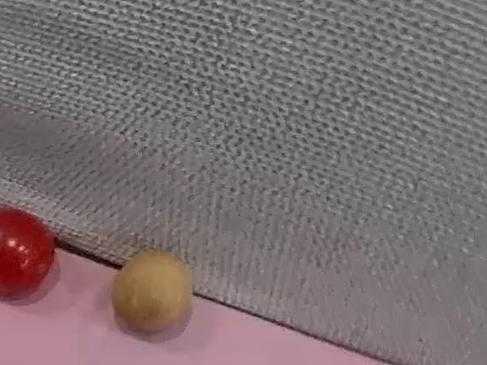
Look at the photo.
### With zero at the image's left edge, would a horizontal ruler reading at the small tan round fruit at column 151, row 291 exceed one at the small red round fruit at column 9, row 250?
yes

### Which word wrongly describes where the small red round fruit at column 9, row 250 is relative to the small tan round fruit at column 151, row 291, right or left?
right

